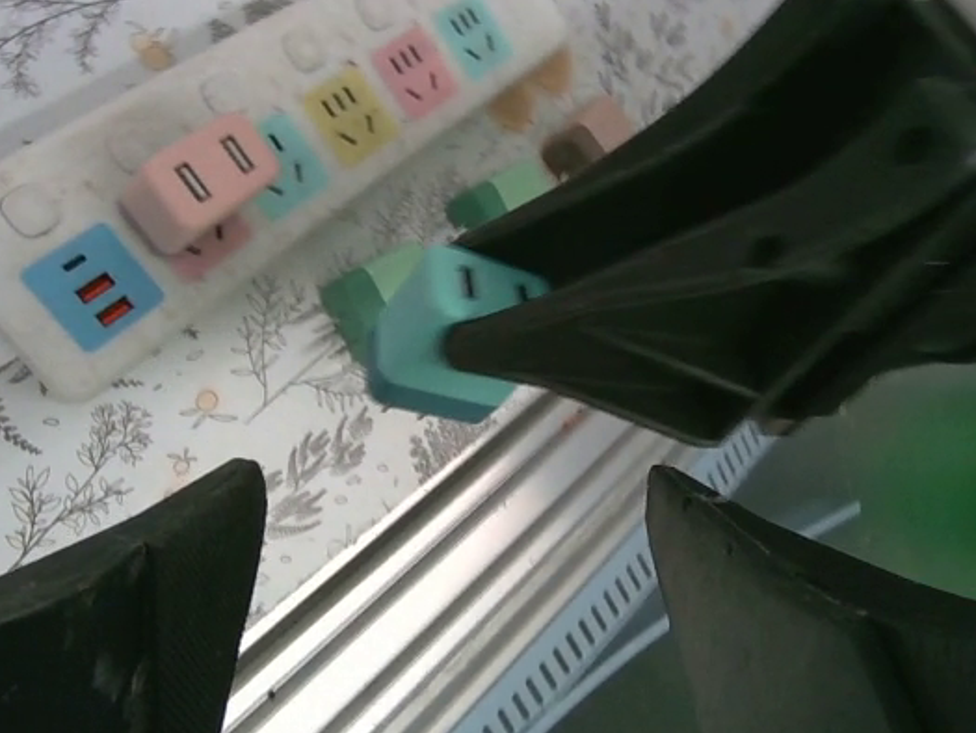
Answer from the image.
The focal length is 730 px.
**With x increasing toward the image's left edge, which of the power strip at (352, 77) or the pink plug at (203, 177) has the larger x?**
The pink plug

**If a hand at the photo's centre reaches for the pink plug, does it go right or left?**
Left

